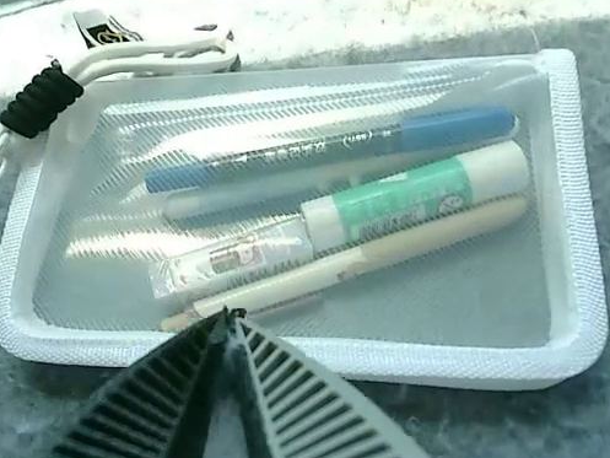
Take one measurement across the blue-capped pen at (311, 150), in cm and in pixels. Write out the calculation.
True span ≈ 14.8 cm
Opposite edges: (145, 177), (514, 118)
Apparent span = sqrt((514 - 145)^2 + (177 - 118)^2) = 374 px
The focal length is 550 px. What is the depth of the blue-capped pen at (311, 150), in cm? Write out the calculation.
Distance from the camera = focal length * true span / apparent span = 550 * 14.8 / 374 = 21.8 cm
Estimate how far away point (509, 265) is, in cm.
20.2
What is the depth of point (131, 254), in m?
0.23
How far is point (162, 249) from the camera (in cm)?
22.6
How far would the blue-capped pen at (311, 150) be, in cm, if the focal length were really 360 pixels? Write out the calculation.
Distance from the camera = focal length * true span / apparent span = 360 * 14.8 / 374 = 14.2 cm
